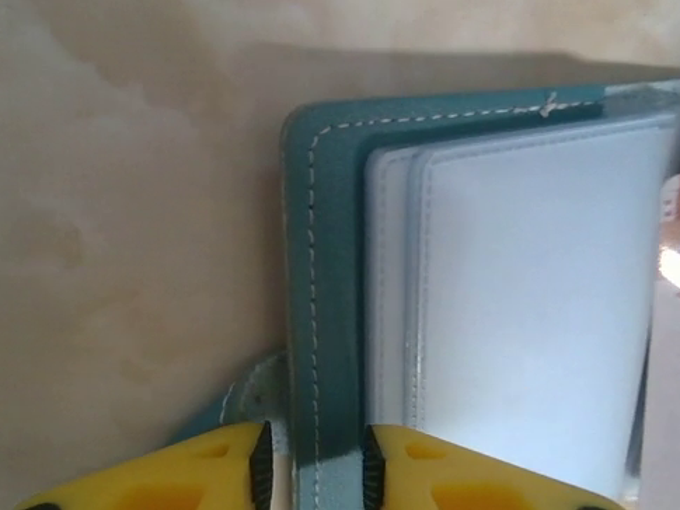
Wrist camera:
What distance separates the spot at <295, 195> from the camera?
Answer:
0.080 m.
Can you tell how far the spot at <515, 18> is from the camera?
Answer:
0.092 m.
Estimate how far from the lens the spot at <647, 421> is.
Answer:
0.121 m.
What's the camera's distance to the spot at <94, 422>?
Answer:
0.085 m.
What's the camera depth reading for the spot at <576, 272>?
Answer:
0.102 m.
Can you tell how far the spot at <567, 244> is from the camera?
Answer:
0.099 m.
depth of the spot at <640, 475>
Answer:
0.126 m.
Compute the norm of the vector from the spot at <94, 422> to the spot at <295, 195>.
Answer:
0.048 m.
